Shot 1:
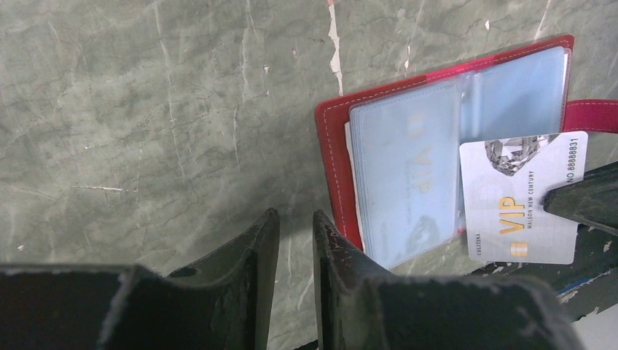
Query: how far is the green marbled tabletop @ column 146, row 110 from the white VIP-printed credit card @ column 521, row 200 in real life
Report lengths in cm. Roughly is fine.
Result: 19 cm
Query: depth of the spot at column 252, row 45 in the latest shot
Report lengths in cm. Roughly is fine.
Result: Somewhere near 12 cm.
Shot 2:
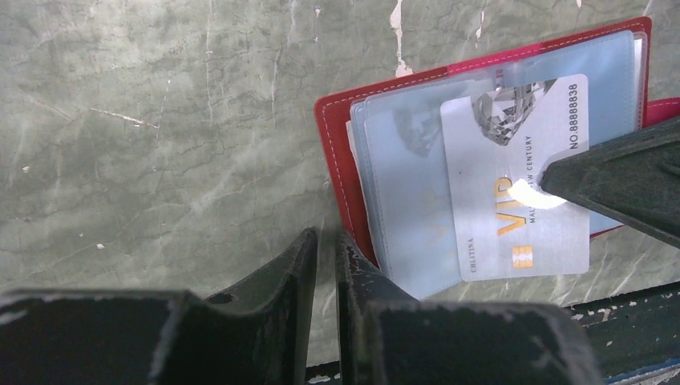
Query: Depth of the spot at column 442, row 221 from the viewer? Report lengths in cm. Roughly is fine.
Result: Somewhere near 15 cm.
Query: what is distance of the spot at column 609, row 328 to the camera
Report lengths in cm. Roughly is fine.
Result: 22 cm or so.
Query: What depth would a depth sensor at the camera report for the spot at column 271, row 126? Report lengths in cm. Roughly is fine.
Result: Roughly 13 cm.
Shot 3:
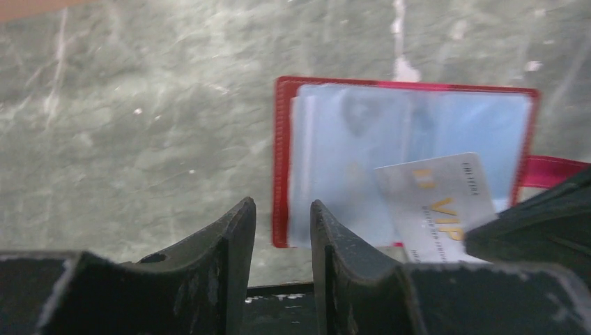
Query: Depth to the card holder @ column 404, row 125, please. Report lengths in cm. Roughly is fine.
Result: Looks like 17 cm.
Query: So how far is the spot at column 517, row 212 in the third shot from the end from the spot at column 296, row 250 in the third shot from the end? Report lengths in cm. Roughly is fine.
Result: Just about 12 cm.
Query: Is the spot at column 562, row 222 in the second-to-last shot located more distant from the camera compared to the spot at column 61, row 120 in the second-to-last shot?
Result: yes
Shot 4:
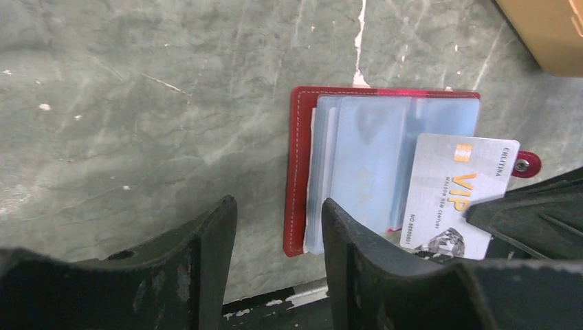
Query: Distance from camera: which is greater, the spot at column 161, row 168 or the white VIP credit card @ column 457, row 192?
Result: the white VIP credit card @ column 457, row 192
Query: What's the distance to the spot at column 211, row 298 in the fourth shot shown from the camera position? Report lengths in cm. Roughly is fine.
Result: It's roughly 10 cm from the lens.
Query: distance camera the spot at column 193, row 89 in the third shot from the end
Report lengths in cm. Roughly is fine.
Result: The depth is 12 cm.
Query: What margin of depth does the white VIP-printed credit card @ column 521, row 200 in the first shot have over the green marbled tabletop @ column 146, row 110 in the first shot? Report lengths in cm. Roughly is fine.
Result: By about 5 cm.
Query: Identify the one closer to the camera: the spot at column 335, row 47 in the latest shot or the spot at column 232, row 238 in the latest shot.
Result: The spot at column 232, row 238 in the latest shot.
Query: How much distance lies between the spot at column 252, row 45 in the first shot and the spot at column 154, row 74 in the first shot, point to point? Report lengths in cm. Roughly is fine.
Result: The distance is about 4 cm.
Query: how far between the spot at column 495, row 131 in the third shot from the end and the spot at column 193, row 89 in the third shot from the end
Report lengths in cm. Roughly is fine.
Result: approx 12 cm
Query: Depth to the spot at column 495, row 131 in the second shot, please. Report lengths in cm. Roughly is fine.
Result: About 14 cm.
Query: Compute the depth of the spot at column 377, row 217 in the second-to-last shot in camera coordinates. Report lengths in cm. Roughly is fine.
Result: I'd estimate 18 cm.
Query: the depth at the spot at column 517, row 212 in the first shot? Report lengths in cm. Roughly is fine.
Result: 17 cm, roughly.
